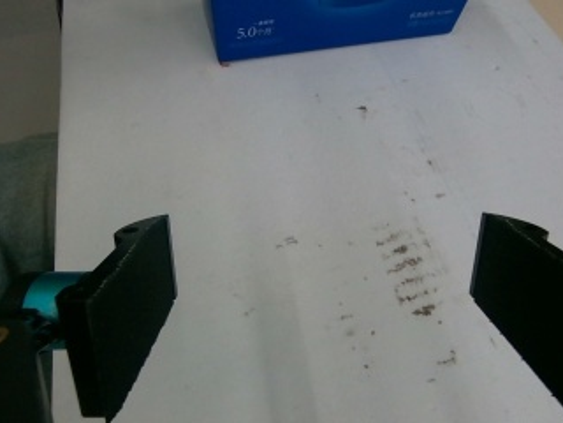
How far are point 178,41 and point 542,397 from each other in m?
0.41

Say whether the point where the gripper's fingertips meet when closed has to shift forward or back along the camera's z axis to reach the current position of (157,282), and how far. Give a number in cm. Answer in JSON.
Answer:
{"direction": "back", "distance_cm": 2.1}

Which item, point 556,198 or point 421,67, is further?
point 421,67

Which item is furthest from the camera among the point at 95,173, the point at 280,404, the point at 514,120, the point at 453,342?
the point at 514,120

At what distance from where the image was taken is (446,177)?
313mm

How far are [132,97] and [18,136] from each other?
3.561 ft

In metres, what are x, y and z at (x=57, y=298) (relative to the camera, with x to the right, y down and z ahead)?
(-0.038, 0.015, 0.064)

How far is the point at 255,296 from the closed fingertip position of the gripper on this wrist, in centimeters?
15.8

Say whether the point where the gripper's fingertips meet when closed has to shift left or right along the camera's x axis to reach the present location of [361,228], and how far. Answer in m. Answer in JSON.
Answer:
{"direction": "right", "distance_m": 0.051}

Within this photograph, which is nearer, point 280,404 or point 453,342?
point 280,404

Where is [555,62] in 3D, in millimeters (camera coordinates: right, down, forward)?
(280, -152, 387)

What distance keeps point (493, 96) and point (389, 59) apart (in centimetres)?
10.4

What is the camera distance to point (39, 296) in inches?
2.86

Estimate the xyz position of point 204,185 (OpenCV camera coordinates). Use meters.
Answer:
(-0.060, -0.020, 0.298)

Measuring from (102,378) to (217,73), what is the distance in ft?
1.09

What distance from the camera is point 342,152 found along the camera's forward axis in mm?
320

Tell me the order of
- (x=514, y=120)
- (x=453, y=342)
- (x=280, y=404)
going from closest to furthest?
1. (x=280, y=404)
2. (x=453, y=342)
3. (x=514, y=120)

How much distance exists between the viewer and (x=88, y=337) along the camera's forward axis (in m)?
0.06

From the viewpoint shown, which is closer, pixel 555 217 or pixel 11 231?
pixel 555 217

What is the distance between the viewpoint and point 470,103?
0.35 meters

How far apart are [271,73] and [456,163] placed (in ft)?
0.60

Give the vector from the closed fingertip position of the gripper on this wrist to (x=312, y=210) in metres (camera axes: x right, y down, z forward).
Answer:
(0.014, -0.007, 0.180)

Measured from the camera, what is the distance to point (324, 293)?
26.3 cm

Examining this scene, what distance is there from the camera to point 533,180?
1.036 feet

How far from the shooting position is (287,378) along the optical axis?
0.24m

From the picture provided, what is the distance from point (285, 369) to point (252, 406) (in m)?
0.03

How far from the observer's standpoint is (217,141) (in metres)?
0.32
